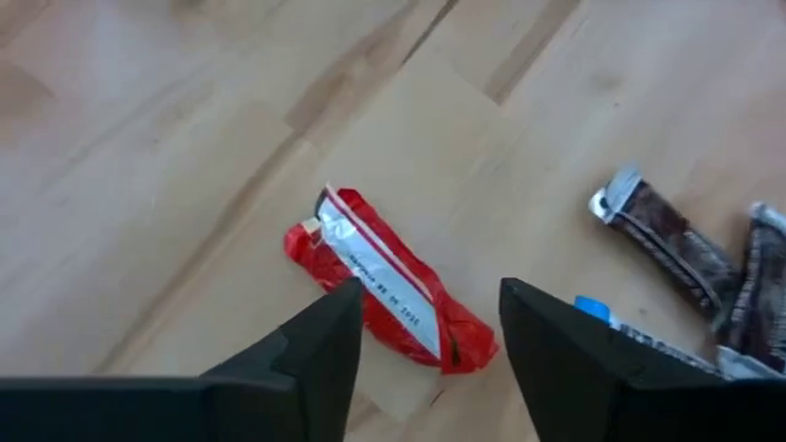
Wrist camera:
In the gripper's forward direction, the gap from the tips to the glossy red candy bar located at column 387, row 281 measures 2.3 centimeters.
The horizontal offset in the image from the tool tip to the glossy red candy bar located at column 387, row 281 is 1.3 centimeters to the left.
